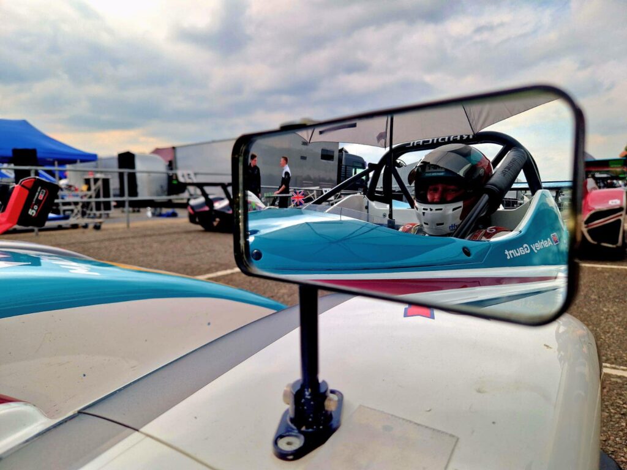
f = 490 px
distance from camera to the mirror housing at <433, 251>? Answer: ~25.2 cm
